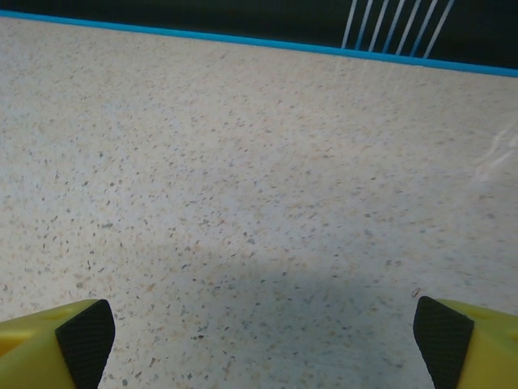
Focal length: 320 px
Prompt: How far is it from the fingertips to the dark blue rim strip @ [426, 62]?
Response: approx. 16.6 in

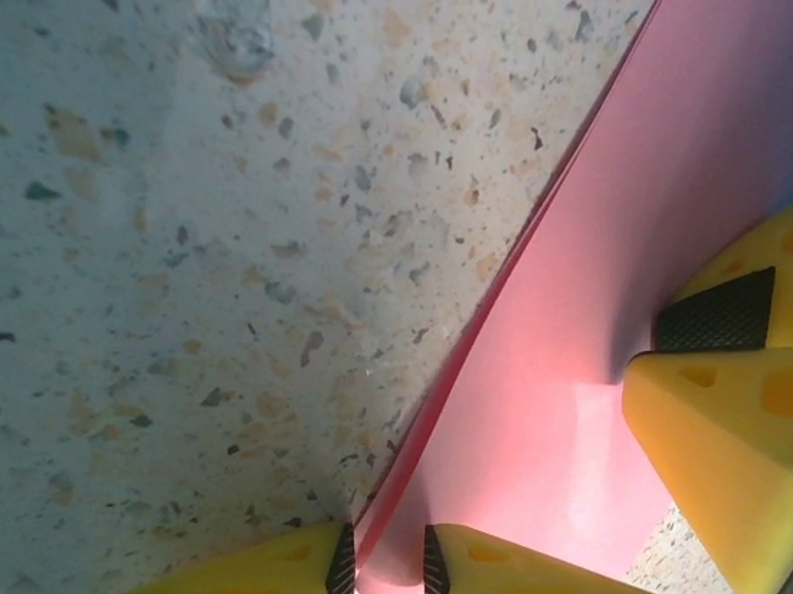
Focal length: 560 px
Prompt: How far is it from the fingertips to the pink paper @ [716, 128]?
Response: approx. 3.6 in

